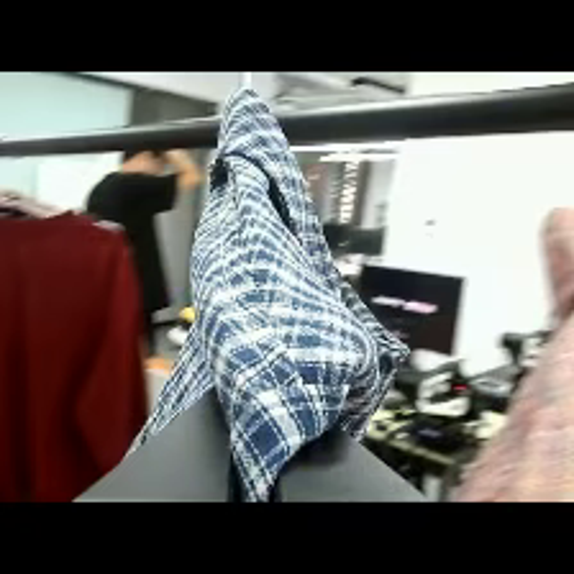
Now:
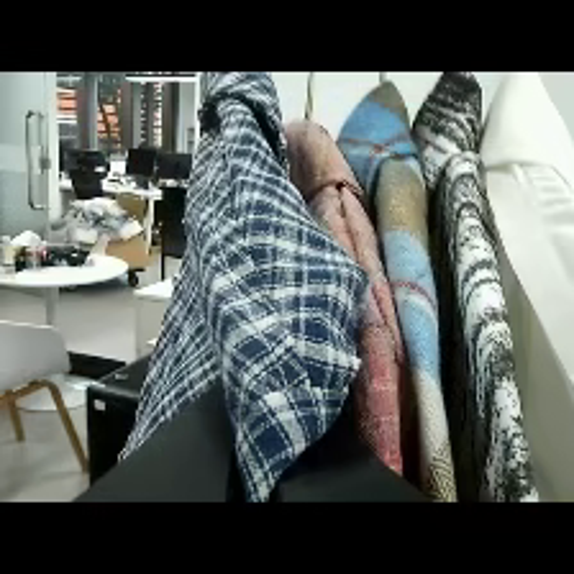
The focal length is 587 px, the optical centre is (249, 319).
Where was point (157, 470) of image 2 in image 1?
on the gripper
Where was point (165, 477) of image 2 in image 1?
on the gripper
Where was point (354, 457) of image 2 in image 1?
on the gripper
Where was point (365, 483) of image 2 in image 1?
on the gripper
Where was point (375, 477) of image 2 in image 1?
on the gripper
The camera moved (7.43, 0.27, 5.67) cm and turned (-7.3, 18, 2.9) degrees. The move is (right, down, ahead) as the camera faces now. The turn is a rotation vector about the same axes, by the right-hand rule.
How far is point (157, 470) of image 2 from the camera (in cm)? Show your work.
Match in image 1: it moves with the camera, so can't triangulate
Depth ≈ 9.9 cm
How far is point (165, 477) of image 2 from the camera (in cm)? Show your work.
Match in image 1: it moves with the camera, so can't triangulate
Depth ≈ 10.0 cm
